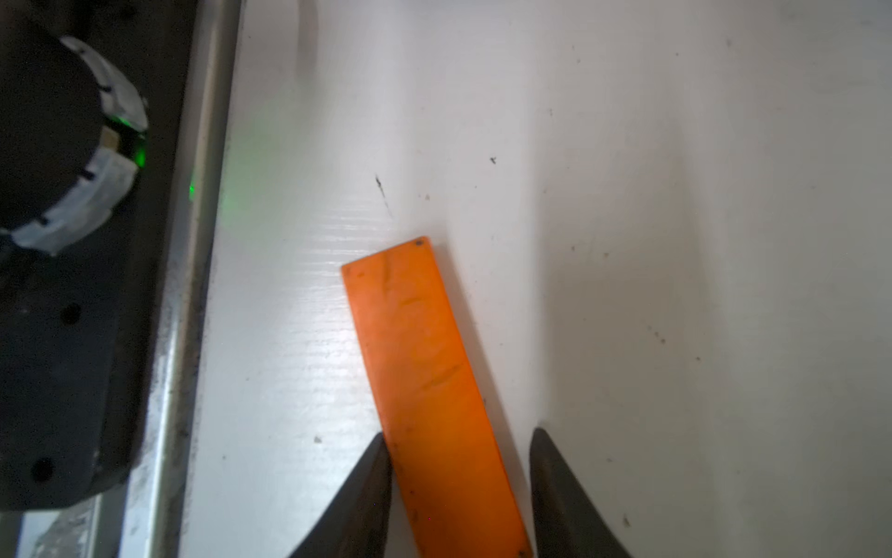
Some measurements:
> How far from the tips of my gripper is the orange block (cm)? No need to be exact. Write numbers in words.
Three centimetres.
